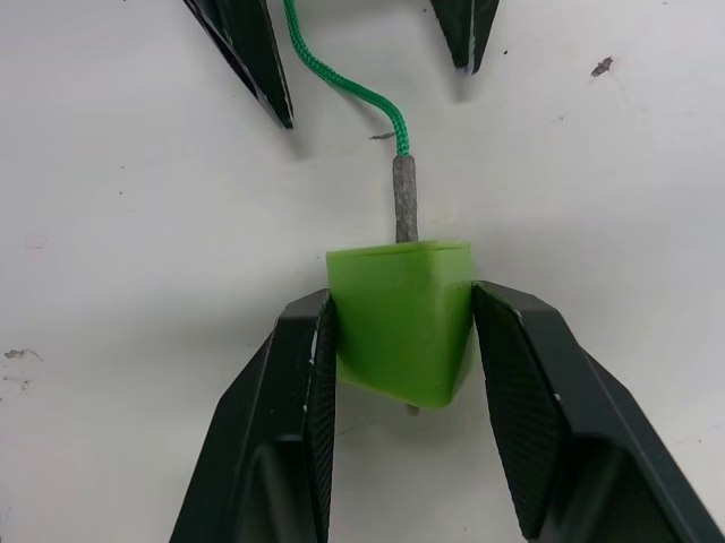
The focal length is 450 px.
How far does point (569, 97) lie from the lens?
0.345 feet

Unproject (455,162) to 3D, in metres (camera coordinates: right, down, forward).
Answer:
(0.022, -0.025, 0.104)

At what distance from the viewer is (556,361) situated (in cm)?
6.4

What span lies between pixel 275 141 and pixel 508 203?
0.189ft

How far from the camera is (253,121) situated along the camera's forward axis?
108mm

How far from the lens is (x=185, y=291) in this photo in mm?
107

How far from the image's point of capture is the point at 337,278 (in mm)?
94

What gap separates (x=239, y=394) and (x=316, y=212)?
0.05 metres

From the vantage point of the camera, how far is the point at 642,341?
0.10m

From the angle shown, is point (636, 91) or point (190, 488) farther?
point (636, 91)

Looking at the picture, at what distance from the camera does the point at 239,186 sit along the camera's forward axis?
10.8 cm

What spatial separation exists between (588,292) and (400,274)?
0.05 metres

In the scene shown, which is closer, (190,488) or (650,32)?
(190,488)

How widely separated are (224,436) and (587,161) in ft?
0.32

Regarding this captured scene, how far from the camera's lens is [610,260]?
102 mm

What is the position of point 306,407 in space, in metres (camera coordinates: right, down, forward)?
(-0.008, 0.020, 0.062)

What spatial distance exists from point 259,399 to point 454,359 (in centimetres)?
4.0

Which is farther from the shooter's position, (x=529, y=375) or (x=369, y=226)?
(x=369, y=226)

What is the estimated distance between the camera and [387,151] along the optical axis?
0.11 meters

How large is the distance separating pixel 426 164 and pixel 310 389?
62mm

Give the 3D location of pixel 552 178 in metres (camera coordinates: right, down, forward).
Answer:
(0.045, -0.021, 0.104)
